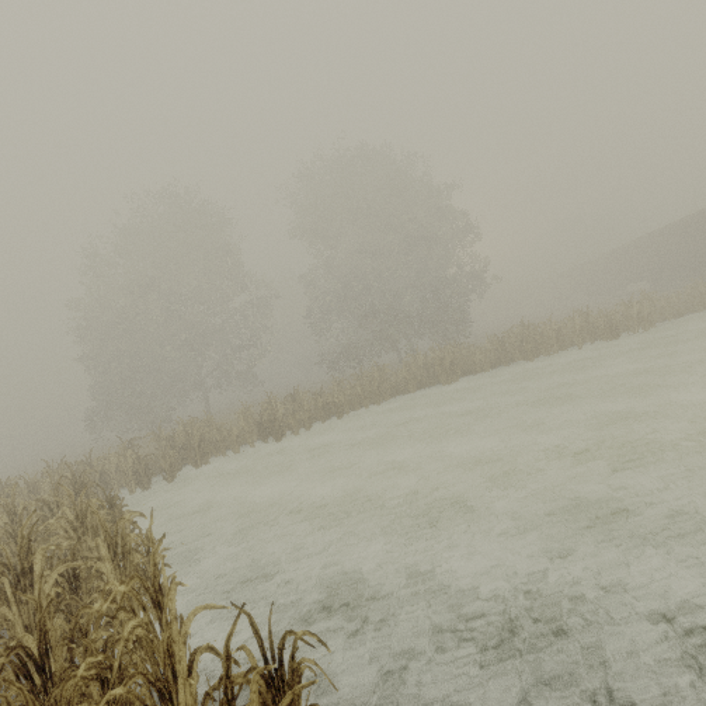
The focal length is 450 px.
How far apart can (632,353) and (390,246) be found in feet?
61.0

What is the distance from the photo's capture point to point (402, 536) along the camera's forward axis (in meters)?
7.17

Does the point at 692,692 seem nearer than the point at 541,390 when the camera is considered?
Yes

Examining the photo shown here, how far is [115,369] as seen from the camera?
1328 inches

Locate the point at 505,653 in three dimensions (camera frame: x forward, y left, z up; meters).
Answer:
(4.06, -1.39, -2.73)

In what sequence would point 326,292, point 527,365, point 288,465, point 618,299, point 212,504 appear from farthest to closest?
point 618,299 > point 326,292 > point 527,365 > point 288,465 > point 212,504

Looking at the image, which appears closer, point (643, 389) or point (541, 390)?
point (643, 389)

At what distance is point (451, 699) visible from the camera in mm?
3717

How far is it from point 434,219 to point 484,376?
1688 cm

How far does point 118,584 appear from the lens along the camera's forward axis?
3.65 meters

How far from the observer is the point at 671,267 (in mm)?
32779

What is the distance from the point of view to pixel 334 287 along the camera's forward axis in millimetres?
34435

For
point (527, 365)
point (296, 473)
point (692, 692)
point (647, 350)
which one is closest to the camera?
point (692, 692)

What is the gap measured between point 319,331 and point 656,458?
97.8ft

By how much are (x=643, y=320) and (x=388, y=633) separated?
21367 millimetres

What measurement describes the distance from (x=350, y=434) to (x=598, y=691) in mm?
14312

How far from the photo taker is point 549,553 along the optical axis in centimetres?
553

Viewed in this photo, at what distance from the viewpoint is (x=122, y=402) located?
3251 centimetres

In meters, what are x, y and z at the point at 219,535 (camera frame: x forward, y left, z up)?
(9.58, 2.78, -3.82)

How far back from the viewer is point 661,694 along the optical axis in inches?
127

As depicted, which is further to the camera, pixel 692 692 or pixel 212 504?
pixel 212 504

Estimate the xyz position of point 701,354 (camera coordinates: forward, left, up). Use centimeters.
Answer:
(1487, -1189, -5)

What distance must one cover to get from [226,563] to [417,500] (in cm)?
360
